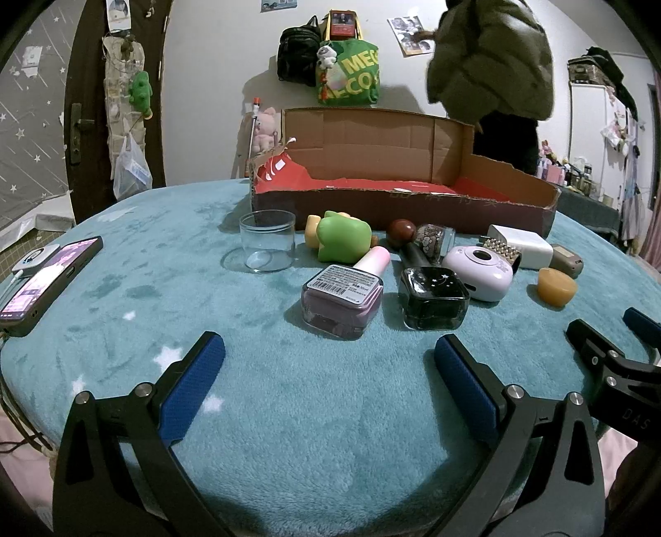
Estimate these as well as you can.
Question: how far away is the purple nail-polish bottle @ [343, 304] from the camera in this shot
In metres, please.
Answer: 0.11 m, roughly.

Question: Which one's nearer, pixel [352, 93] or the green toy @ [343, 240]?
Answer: The green toy @ [343, 240] sits closer.

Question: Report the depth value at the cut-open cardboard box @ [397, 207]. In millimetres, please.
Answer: 215 mm from the camera.

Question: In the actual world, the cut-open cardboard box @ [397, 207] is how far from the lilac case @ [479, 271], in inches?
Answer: Looks like 4 in.

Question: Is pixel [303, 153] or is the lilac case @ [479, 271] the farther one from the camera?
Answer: Pixel [303, 153] is the farther one.

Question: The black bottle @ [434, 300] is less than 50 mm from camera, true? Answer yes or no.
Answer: no

